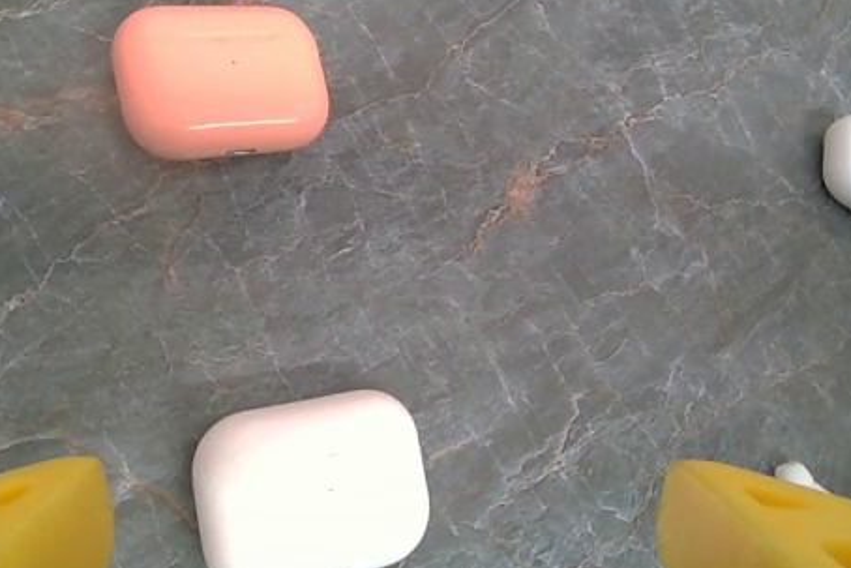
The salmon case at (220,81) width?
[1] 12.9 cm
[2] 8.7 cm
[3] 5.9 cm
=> [3] 5.9 cm
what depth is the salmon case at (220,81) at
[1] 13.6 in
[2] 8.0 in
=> [2] 8.0 in
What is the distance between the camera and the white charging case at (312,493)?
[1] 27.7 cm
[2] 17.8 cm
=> [2] 17.8 cm
